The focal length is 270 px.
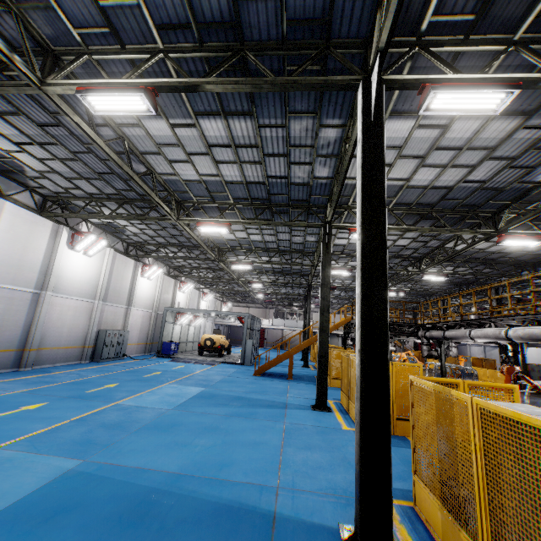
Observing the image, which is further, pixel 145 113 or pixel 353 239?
pixel 353 239

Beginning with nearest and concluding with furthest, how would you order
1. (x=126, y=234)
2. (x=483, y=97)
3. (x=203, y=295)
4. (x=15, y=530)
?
(x=15, y=530)
(x=483, y=97)
(x=126, y=234)
(x=203, y=295)

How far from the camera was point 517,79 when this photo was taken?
5340mm

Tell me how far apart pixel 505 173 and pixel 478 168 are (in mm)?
1124

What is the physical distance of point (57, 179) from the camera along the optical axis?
12898 mm

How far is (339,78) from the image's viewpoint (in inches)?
224

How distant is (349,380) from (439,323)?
7347 mm

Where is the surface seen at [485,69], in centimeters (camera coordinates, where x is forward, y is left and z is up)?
(548, -436, 407)

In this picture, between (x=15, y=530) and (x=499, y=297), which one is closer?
(x=15, y=530)

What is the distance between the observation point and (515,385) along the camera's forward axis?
523 centimetres

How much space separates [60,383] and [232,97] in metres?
13.5

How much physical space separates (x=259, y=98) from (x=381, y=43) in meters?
3.65

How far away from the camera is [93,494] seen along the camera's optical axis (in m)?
4.51

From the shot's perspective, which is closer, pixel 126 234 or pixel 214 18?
pixel 214 18

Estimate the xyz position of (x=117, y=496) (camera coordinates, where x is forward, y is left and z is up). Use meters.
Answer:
(4.52, 2.55, -3.77)

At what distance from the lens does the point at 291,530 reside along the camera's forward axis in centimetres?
406

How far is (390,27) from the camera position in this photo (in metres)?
4.56

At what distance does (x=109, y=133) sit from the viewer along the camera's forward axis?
371 inches

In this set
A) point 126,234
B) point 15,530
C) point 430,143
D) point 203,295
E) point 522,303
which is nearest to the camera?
point 15,530

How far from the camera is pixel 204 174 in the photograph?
1148 cm

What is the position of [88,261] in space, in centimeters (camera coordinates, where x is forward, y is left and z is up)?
(1797, 1210, 59)

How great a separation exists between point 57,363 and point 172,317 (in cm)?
1075

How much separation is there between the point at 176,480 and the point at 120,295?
1931 centimetres
